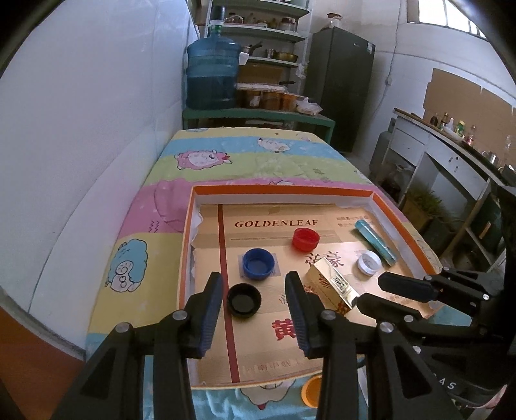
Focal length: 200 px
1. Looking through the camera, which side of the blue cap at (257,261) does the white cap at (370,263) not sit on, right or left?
left
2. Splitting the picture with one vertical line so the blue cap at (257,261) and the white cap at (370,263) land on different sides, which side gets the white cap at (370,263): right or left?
right
